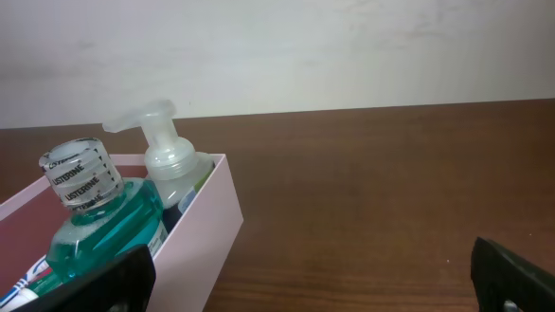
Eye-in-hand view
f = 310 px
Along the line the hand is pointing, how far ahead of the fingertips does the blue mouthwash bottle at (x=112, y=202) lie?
Estimated 8.2 centimeters.
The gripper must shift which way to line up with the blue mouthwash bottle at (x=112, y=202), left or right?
Left!
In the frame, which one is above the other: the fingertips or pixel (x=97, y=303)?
The fingertips appear above pixel (x=97, y=303) in the frame.
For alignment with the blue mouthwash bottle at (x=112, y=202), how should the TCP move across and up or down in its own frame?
It's 11.5 centimeters left and 3.6 centimeters down.
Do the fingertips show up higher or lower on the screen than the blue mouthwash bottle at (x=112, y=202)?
The fingertips are lower in the camera image.
